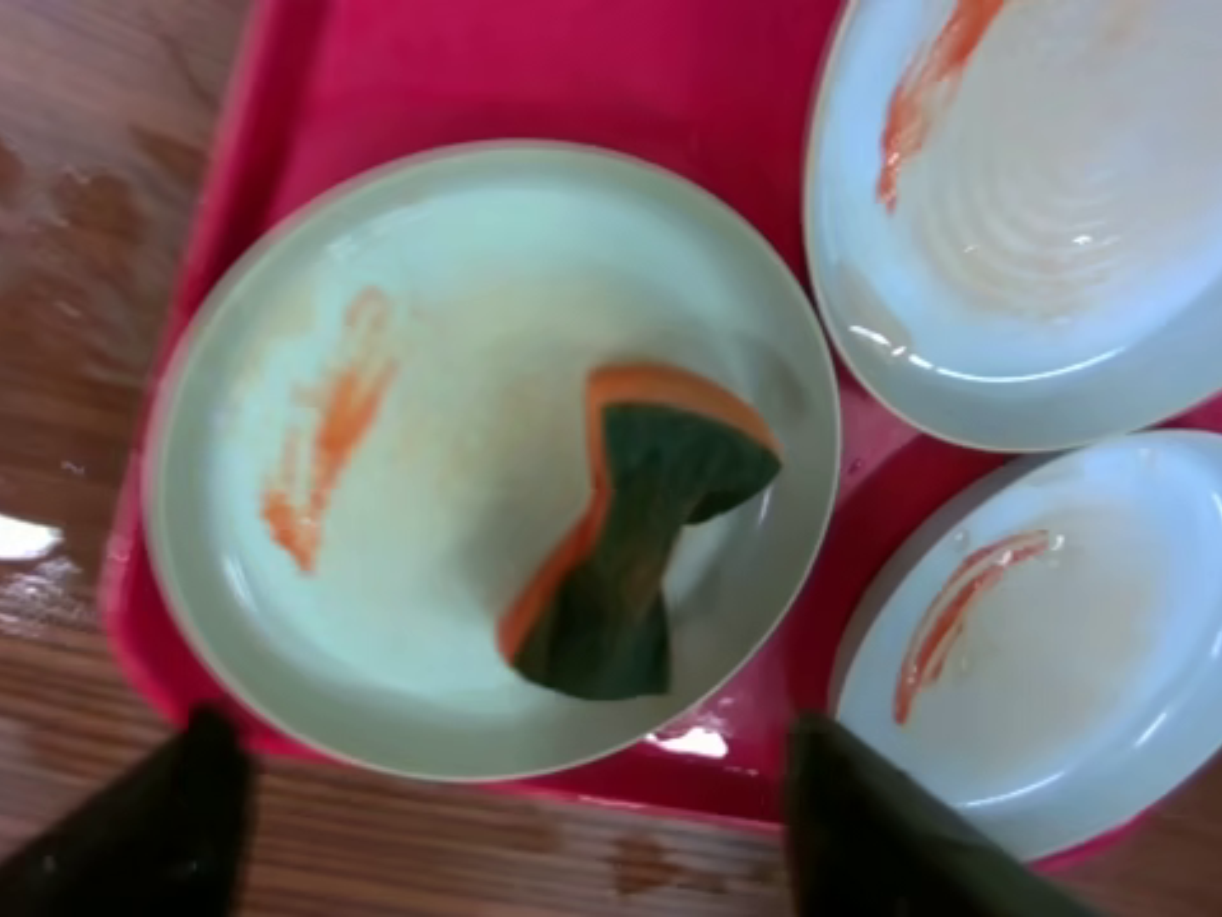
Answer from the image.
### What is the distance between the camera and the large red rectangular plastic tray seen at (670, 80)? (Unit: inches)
8.0 in or so.

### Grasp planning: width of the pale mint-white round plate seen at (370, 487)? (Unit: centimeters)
It measures about 18.3 cm.

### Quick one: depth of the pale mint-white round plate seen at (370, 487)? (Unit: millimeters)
Estimated at 232 mm.

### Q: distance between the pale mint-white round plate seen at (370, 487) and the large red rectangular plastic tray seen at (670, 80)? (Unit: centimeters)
roughly 13.2 cm

